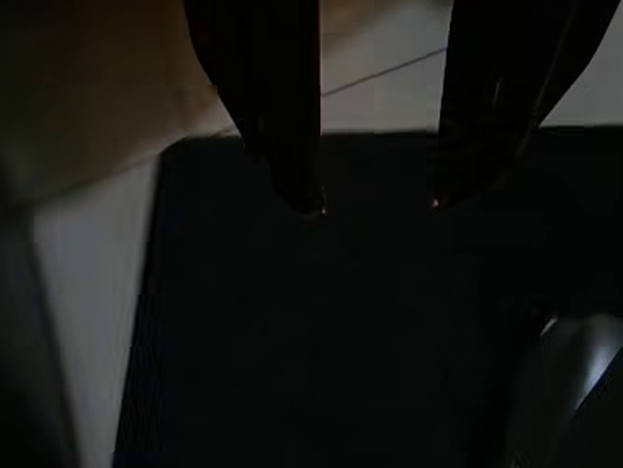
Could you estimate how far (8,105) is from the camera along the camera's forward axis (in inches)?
32.08

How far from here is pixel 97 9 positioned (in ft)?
2.84

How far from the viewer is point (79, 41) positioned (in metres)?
0.85

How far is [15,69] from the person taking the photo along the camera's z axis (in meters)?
0.84

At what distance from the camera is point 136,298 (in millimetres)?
615

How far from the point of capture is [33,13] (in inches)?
34.49

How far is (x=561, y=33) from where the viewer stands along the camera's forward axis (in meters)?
0.08

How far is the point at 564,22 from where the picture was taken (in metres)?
0.07

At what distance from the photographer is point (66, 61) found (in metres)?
0.83
